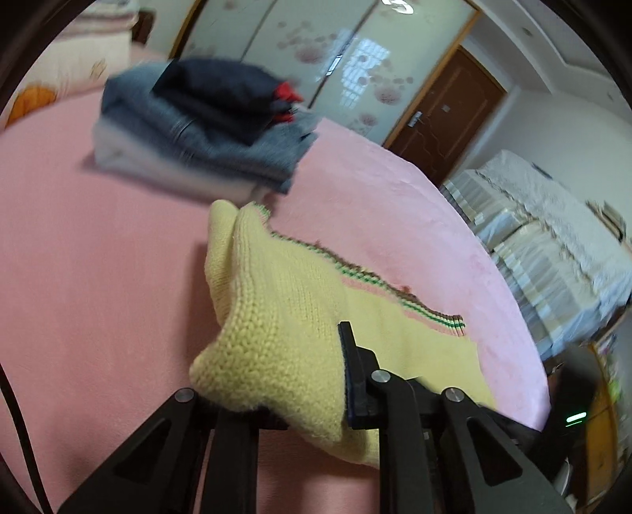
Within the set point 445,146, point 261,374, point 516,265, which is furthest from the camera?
point 445,146

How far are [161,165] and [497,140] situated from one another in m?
3.141

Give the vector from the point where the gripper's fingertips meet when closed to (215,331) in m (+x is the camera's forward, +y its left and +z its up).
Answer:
(0.019, 0.066, -0.007)

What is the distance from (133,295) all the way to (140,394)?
69 millimetres

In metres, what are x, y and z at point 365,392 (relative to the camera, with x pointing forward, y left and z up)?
(0.074, -0.017, -0.042)

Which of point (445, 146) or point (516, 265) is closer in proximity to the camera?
point (516, 265)

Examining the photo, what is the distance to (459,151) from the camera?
2342 mm

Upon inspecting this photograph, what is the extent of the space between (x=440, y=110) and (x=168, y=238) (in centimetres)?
297.1

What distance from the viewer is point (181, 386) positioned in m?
0.113

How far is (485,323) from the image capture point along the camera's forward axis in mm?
346

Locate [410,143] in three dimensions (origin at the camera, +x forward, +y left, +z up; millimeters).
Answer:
(2361, -1087, 1421)

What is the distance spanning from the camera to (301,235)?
0.272 meters

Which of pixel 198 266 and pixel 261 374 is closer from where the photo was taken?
pixel 261 374

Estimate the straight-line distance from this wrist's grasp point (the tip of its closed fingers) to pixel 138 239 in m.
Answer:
0.162

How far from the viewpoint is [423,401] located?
69 mm

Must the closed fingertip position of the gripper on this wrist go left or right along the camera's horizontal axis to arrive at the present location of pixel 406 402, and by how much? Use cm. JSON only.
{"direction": "right", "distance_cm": 2.9}

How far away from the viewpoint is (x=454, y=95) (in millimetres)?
1880

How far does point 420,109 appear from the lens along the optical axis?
206.9 cm

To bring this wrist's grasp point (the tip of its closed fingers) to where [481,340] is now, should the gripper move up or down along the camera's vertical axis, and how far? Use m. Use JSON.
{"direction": "down", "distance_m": 0.077}

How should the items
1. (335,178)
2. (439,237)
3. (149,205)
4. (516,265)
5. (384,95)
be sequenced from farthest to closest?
(384,95) > (516,265) > (439,237) > (335,178) > (149,205)

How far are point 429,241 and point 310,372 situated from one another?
473 millimetres

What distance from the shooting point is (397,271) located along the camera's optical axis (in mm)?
315

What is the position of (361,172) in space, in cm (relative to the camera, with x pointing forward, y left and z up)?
(60.1, -12.3, 25.4)

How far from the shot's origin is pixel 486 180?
1.399m

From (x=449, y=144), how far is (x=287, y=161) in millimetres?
2980

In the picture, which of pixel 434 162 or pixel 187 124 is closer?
pixel 187 124
